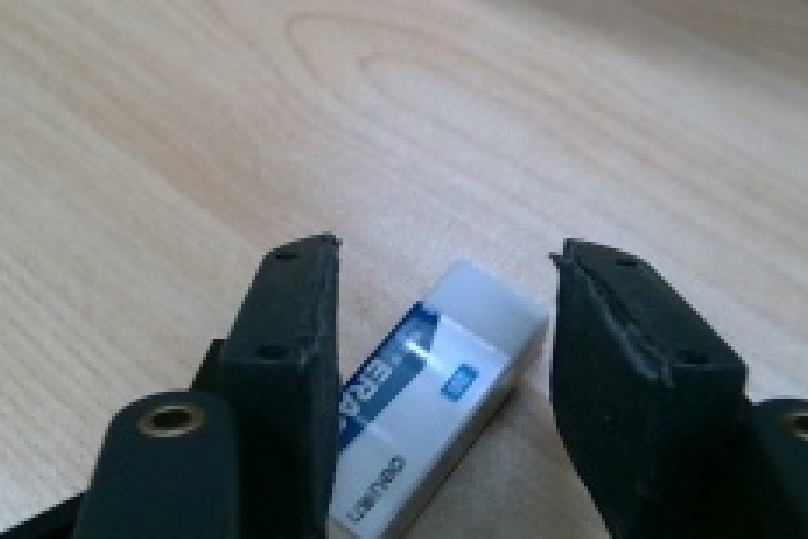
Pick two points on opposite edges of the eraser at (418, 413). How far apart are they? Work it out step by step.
Real size ≈ 1.9 cm
Edges: (357, 367), (466, 449)
Apparent size = sqrt((466 - 357)^2 + (449 - 367)^2) = 136 px
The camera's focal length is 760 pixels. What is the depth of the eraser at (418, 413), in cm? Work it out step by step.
Distance = focal length * real size / apparent size = 760 * 1.9 / 136 = 10.6 cm
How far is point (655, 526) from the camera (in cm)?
7.2
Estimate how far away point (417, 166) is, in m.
0.143
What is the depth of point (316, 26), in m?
0.165
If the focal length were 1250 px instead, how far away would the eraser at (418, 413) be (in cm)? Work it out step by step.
Distance = focal length * real size / apparent size = 1250 * 1.9 / 136 = 17.5 cm
